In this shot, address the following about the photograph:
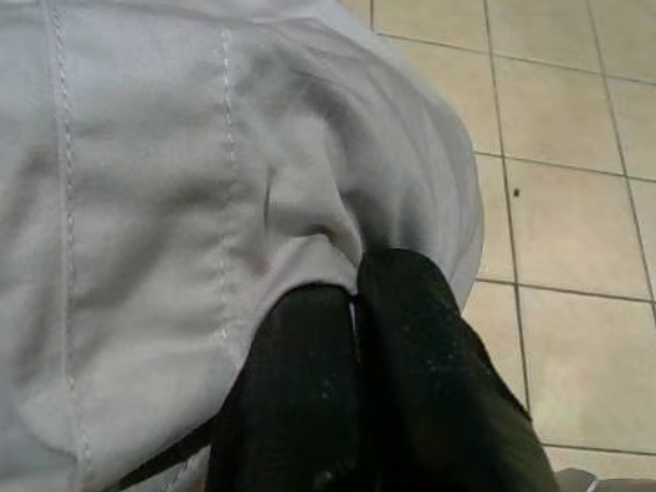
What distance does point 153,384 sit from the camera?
0.08 meters

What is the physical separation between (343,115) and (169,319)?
4.2 cm

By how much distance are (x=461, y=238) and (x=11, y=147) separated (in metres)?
0.08

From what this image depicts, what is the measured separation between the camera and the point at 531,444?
2.43 inches

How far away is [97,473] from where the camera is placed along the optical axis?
0.07 meters

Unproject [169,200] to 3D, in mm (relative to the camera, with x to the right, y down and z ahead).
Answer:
(-22, -6, 80)

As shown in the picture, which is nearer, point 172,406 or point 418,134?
point 172,406

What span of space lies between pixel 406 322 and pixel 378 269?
0.01 metres

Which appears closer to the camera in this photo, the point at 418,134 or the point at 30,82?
the point at 30,82

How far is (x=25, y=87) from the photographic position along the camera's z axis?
0.07 m

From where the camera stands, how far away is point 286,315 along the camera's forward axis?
0.07 meters

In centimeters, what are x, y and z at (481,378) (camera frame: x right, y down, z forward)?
(1.7, 1.4, 6.6)

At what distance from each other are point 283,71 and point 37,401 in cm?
5.8

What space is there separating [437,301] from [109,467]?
0.153 feet

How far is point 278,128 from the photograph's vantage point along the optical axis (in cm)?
8.8

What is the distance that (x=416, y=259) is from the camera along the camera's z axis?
8.6 cm

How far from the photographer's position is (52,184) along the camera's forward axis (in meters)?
0.07

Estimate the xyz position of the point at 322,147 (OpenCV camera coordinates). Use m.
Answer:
(-0.001, -0.015, 0.093)

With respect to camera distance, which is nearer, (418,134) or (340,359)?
(340,359)

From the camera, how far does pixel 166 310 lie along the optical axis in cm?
8.1
